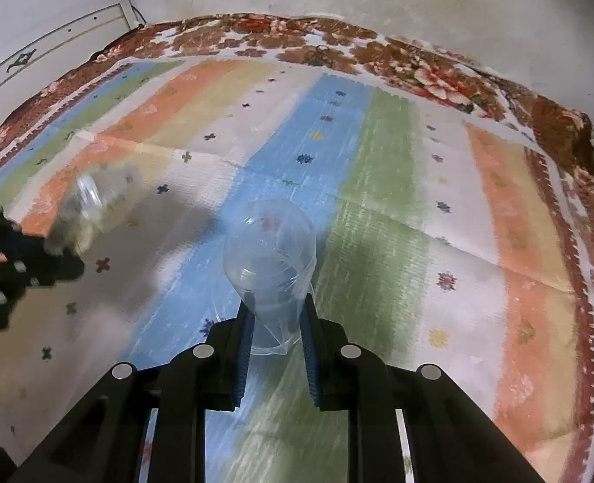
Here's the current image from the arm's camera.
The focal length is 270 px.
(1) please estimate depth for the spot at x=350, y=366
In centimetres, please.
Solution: 7.2 centimetres
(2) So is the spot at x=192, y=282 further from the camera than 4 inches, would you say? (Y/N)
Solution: Y
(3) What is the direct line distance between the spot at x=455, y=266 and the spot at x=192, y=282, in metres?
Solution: 0.270 metres
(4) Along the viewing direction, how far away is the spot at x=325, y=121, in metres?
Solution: 0.394 metres
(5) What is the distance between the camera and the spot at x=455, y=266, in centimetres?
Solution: 25.6 centimetres
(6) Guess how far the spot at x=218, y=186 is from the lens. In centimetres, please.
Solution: 29.3 centimetres
